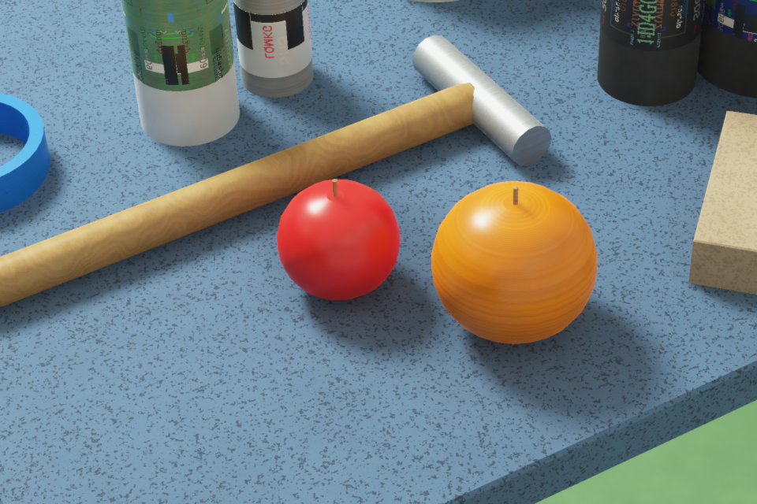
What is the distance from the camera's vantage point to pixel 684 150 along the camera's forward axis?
1018mm

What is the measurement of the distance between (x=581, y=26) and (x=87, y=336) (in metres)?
0.394

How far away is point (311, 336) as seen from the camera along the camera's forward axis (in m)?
0.910

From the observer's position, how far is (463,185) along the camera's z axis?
100.0cm

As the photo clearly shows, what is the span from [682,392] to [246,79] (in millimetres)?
354

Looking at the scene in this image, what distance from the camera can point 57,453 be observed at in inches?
33.61

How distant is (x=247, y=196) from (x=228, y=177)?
0.58 inches

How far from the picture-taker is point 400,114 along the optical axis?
1011mm

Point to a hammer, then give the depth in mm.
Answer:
(288, 172), 981 mm

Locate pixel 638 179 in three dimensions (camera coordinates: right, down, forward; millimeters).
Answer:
(148, -42, 999)

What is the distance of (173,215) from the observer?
0.955 m

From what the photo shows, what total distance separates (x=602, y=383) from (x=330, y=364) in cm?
13.8

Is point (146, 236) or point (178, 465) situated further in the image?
point (146, 236)

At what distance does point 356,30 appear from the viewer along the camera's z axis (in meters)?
1.124

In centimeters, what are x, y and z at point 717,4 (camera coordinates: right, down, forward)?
(19.9, -14.6, 103.0)

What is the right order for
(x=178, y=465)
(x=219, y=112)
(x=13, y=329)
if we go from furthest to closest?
1. (x=219, y=112)
2. (x=13, y=329)
3. (x=178, y=465)

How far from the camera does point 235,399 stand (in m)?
0.877

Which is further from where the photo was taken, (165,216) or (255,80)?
(255,80)
